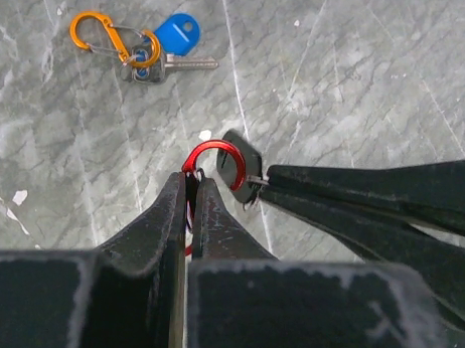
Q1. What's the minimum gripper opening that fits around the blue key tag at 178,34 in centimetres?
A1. 2.7 centimeters

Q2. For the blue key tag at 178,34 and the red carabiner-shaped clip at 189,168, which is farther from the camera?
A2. the blue key tag

